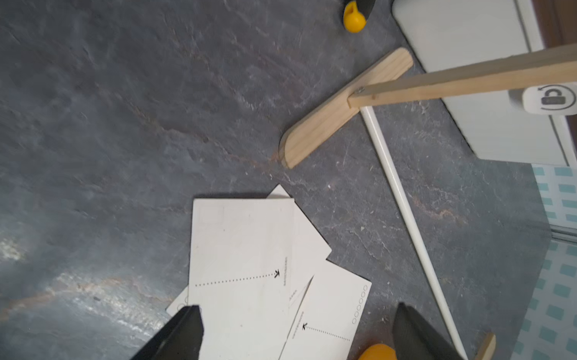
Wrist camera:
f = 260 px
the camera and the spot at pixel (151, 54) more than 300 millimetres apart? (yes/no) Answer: no
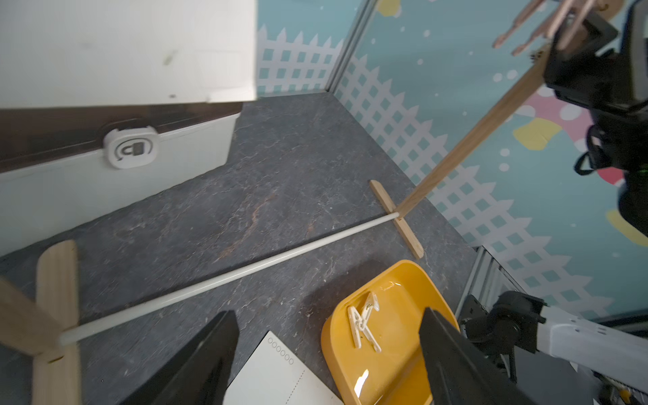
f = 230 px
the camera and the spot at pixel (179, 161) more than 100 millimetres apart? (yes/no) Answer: yes
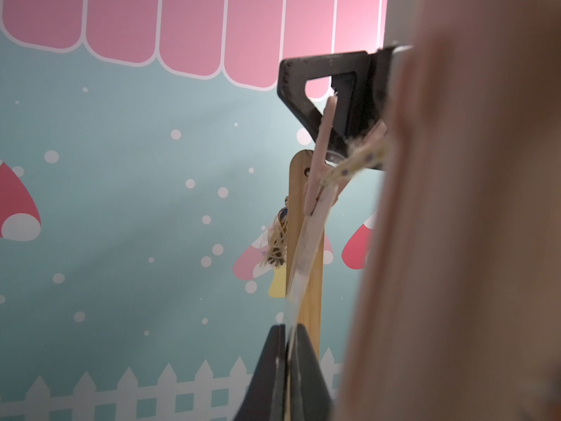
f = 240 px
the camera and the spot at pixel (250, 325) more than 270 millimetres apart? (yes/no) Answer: yes
